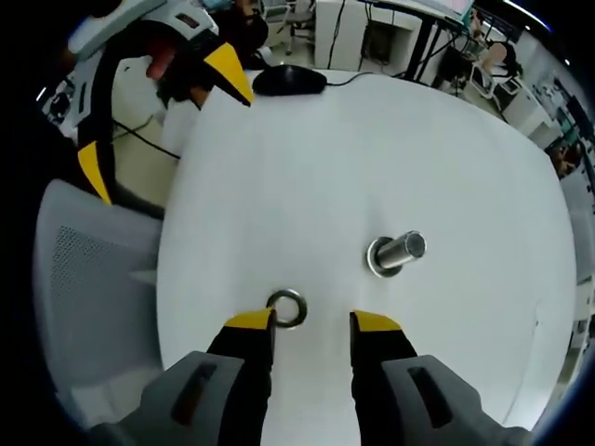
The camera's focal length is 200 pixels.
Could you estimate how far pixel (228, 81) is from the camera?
0.092 m.
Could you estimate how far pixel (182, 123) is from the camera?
0.552 m.
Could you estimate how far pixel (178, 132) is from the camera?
0.542 m.
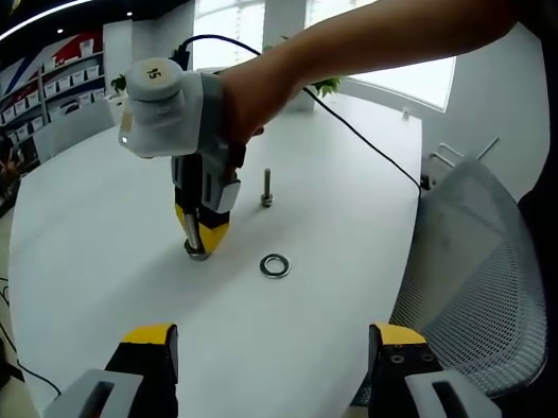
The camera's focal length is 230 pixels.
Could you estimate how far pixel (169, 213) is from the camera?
0.320 m.
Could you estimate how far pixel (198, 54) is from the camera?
3.170 m.
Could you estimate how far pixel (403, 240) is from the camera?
0.319 m.
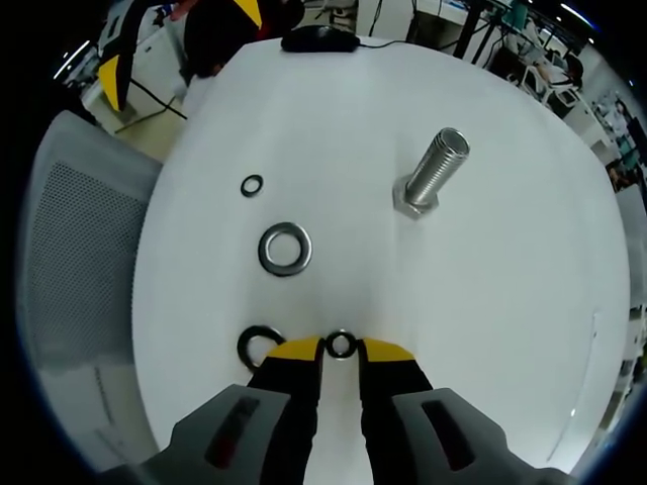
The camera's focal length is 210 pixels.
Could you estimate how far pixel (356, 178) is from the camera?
0.149 m.
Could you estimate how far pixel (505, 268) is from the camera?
0.131 m.
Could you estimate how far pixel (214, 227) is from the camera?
0.141 m.
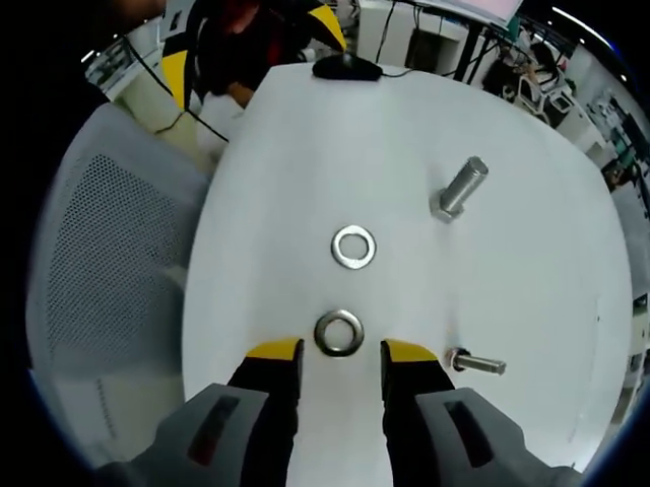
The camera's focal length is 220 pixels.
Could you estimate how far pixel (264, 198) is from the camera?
0.187 m.
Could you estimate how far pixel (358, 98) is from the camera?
0.240 m.
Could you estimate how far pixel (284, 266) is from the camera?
0.165 m.
